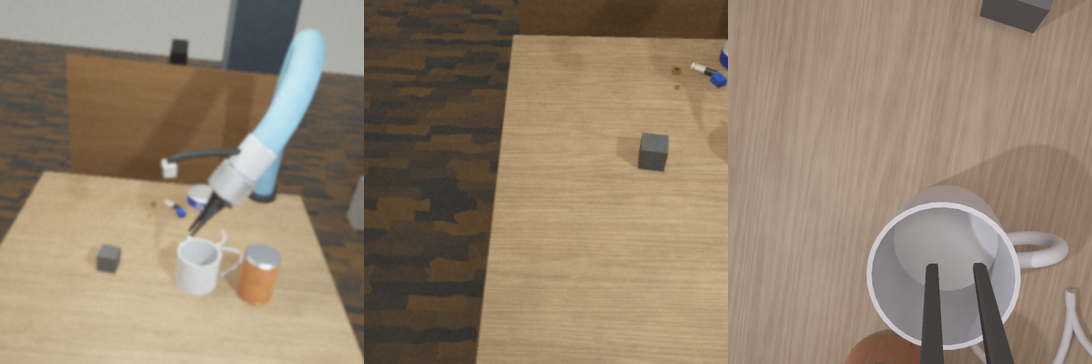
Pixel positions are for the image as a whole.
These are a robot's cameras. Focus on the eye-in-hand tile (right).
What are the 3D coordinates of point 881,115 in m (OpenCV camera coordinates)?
(-0.022, -0.052, 0.260)

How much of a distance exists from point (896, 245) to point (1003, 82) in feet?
0.497

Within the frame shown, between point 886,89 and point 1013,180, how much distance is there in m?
0.121

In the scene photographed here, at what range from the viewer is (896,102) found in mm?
257

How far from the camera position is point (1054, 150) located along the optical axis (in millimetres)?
245

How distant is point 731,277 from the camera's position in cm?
29.3

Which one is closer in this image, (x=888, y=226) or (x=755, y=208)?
(x=888, y=226)

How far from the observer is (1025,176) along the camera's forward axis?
250mm

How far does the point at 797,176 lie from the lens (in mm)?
275

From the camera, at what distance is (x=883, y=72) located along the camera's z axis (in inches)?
10.06

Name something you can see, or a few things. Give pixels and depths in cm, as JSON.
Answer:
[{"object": "mug", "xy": [955, 260], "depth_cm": 26.1}]

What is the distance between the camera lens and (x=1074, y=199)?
0.812 ft

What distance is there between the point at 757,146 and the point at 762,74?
0.187 feet

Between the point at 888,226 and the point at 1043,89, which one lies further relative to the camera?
the point at 1043,89

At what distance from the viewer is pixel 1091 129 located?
0.787 feet

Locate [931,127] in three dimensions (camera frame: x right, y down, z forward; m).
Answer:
(0.017, -0.042, 0.256)

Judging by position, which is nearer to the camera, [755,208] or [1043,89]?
[1043,89]

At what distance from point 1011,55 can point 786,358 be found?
0.315 meters
